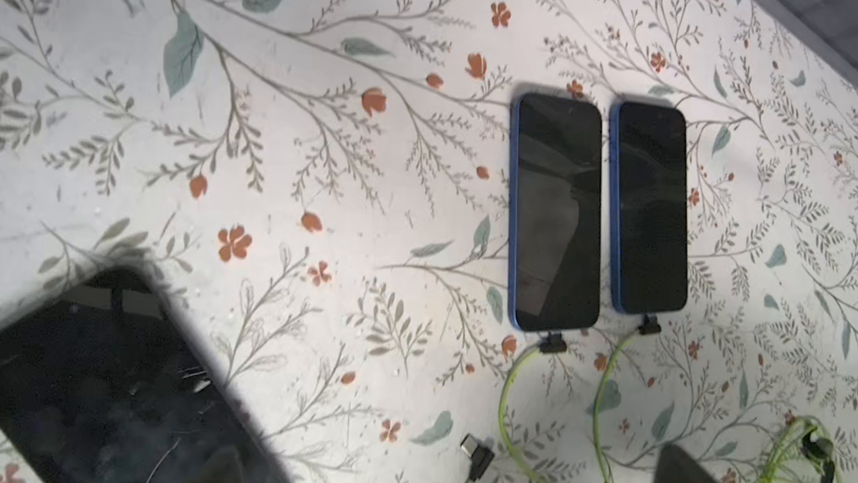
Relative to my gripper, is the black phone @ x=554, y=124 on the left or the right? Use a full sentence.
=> With the gripper as reference, the black phone @ x=554, y=124 sits to the right.
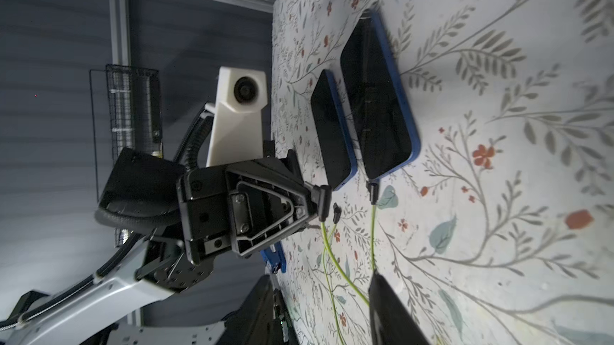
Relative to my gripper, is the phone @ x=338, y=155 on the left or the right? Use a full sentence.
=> With the gripper as reference, the phone @ x=338, y=155 sits to the right.
